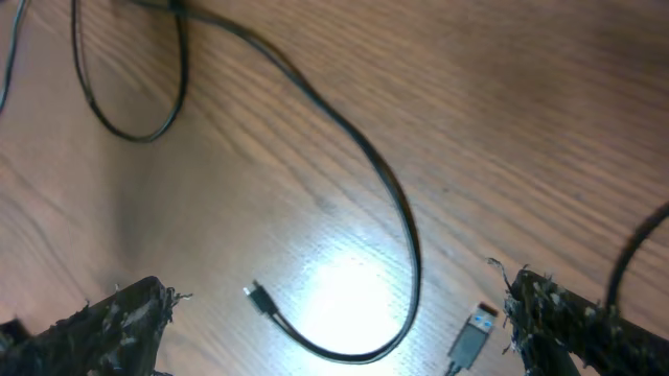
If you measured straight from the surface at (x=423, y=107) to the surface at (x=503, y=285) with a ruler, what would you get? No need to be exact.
Somewhere around 5 inches.
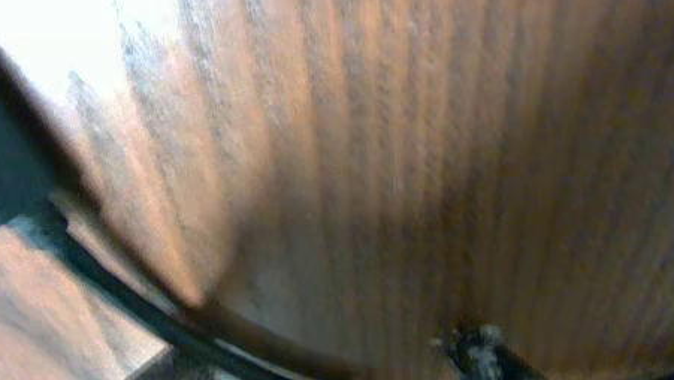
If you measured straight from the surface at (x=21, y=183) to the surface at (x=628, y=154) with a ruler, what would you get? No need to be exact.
Somewhere around 3 inches.
